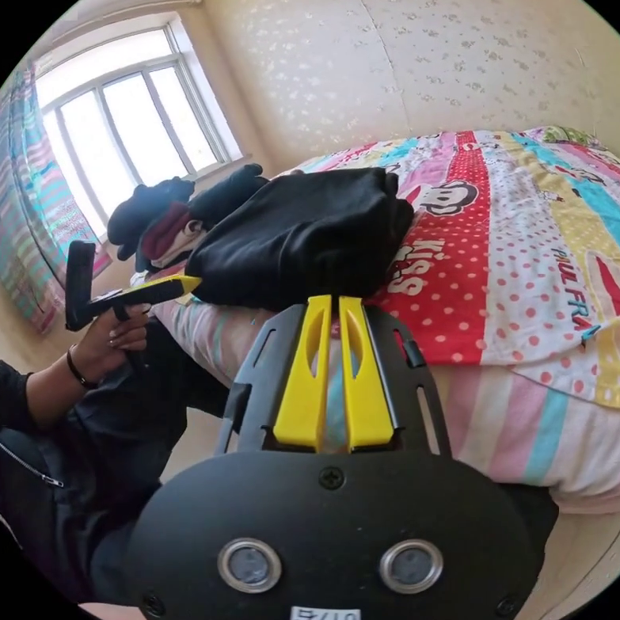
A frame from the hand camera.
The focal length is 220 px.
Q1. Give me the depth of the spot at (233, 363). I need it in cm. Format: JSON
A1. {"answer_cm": 26.2}

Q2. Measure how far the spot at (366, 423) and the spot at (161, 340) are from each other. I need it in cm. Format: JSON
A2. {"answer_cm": 53.8}

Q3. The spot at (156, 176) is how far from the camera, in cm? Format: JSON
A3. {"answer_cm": 131.9}

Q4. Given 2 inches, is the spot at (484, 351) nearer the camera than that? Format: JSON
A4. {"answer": false}

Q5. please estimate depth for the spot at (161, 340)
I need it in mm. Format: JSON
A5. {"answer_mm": 457}

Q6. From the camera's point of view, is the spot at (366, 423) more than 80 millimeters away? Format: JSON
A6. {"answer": false}

